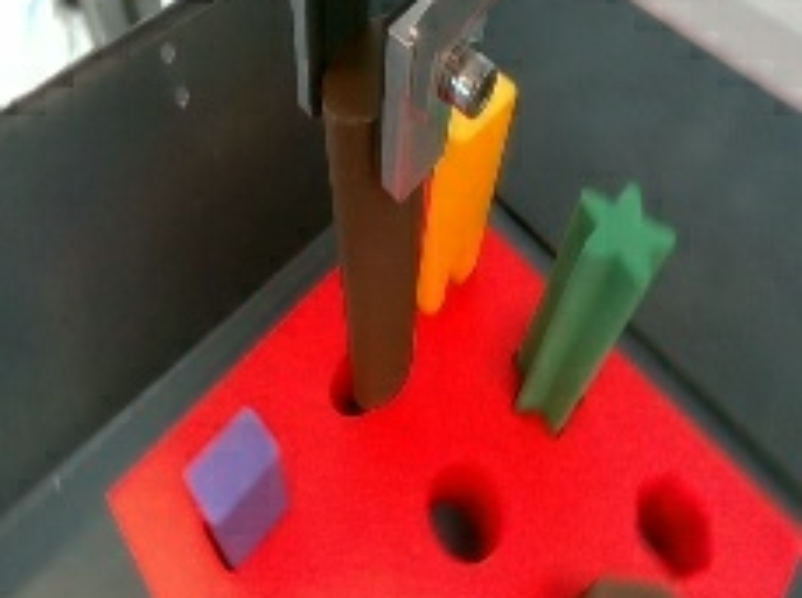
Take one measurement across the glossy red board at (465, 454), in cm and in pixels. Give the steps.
Physical size ≈ 28.1 cm
Edge pixels: (148, 454), (723, 454)
Size in the image = 723 - 148 = 575 px
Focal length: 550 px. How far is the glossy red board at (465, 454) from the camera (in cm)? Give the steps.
Depth = focal length × physical size / size in the image = 550 × 28.1 / 575 = 26.9 cm
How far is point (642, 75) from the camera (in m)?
0.346
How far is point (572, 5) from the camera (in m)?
0.370
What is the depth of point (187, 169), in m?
0.307
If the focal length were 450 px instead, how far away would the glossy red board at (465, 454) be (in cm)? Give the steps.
Depth = focal length × physical size / size in the image = 450 × 28.1 / 575 = 22.0 cm
